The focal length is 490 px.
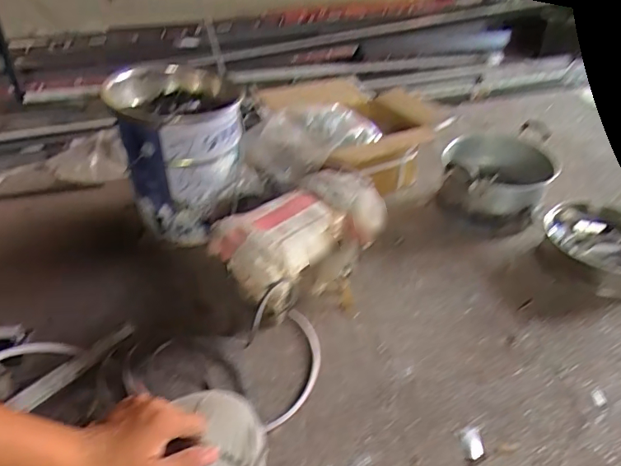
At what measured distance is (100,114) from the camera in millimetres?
1849

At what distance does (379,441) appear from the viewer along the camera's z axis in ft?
2.760

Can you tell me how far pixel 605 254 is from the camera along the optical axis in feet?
3.957

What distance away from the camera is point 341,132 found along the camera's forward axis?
1242 mm

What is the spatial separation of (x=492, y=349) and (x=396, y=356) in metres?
0.200

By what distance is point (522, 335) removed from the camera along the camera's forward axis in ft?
3.377

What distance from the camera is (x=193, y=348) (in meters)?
0.973

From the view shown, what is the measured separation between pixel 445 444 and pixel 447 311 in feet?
1.060

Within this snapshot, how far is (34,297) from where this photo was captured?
120.0cm

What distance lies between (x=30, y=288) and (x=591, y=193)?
5.292 ft

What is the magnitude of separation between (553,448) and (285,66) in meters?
1.888

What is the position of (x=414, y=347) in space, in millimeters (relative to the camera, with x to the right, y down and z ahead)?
(217, 240, 1015)

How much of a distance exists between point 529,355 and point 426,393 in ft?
0.809

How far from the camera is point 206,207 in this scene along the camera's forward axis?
1.194 m

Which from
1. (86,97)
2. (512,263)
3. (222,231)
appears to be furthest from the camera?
(86,97)

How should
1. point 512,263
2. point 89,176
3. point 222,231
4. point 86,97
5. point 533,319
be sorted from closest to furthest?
point 222,231 → point 533,319 → point 512,263 → point 89,176 → point 86,97

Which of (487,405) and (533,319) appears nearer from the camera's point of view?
(487,405)

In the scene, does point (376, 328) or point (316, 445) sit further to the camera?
point (376, 328)

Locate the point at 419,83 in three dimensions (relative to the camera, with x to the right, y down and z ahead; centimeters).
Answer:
(51.9, -71.1, 231.3)

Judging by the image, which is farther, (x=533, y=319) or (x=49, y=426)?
(x=533, y=319)

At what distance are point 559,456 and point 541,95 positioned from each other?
1.669 metres

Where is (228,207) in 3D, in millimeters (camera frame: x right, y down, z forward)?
(-202, -62, 1201)

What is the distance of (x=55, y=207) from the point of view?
1.442 metres
